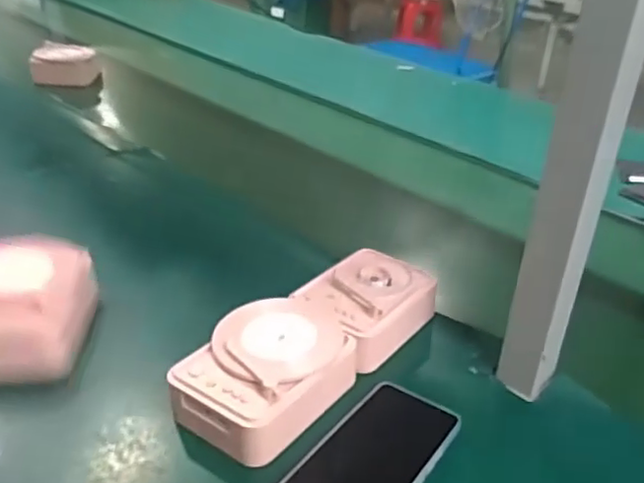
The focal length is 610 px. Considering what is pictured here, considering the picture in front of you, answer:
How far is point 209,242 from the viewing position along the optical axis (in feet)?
3.241

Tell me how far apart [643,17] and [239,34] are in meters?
1.677

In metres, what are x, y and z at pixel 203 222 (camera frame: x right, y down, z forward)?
(-0.176, -0.029, 0.984)

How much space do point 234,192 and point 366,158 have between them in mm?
776

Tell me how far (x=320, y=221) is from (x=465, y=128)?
698 mm

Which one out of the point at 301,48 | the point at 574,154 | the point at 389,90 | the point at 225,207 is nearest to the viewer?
the point at 574,154

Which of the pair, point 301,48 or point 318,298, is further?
point 301,48

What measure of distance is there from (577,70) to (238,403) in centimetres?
33.5

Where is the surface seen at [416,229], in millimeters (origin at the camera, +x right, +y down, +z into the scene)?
(161, -21, 1024)

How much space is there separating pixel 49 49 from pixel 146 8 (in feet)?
2.912

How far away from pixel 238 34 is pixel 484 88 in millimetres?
794

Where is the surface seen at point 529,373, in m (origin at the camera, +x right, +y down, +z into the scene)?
(0.176, 0.112, 0.496)

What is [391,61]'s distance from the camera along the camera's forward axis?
164.7 cm

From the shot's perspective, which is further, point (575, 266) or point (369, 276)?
point (369, 276)

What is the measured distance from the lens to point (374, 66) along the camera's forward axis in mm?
1668

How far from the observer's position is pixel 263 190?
39.34 inches

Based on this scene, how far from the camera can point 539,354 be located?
1.584 feet

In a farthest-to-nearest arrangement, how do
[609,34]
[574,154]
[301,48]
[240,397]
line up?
[301,48], [240,397], [574,154], [609,34]

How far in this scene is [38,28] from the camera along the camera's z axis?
2.292 meters

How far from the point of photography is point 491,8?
1601mm

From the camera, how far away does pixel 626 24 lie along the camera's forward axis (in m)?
0.358

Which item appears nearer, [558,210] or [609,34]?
[609,34]

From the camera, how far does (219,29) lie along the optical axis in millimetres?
1953
